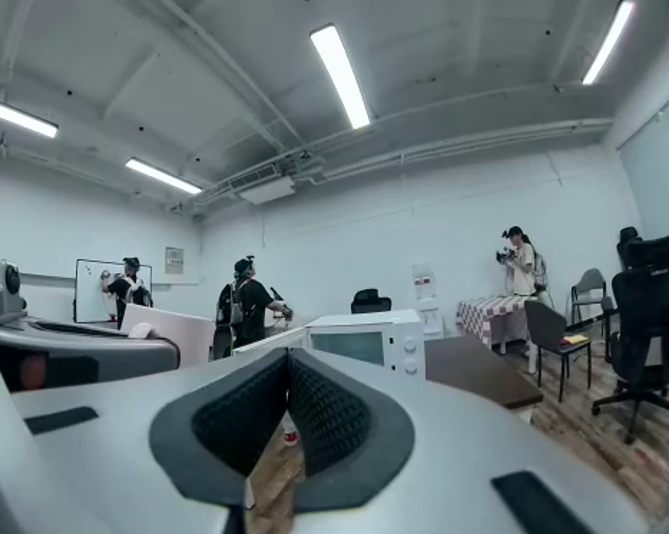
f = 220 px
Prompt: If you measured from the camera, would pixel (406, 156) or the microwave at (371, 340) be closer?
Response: The microwave at (371, 340)

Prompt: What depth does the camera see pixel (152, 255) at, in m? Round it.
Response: 3.2 meters

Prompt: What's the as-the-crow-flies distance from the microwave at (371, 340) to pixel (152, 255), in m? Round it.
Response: 4.3 meters

